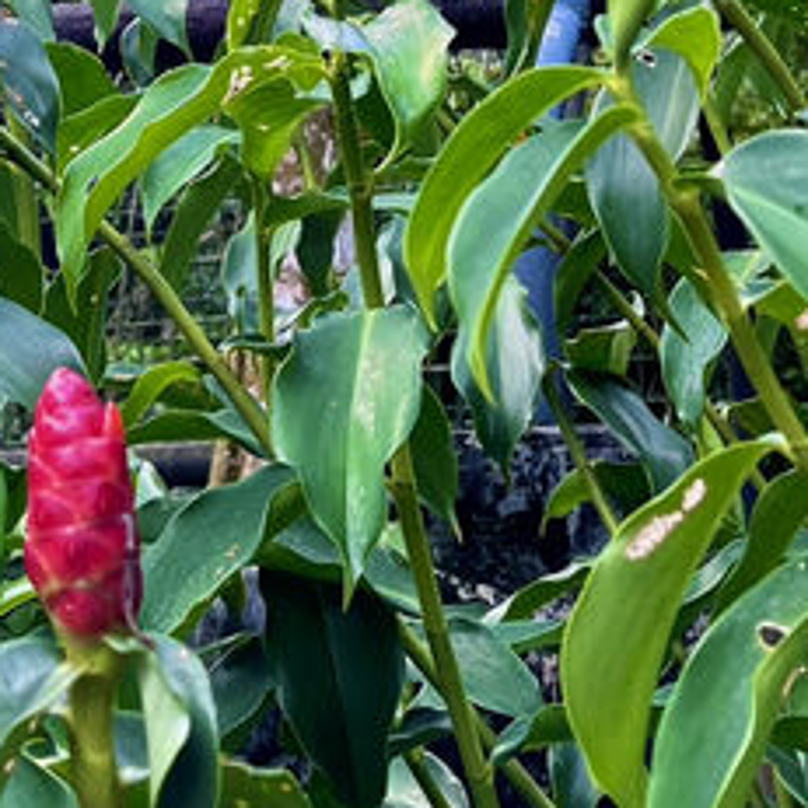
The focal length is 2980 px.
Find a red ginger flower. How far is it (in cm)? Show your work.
Pixel: (82, 512)
Endpoints: (68, 369), (92, 634)
Size in pixels = √((92 - 68)² + (634 - 369)²) = 266 px
Real size ≈ 9.6 cm
Depth = focal length × real size / size in pixels = 2980 × 9.6 / 266 = 107.5 cm
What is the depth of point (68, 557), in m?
1.063
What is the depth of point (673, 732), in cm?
112.8
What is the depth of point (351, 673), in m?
1.470
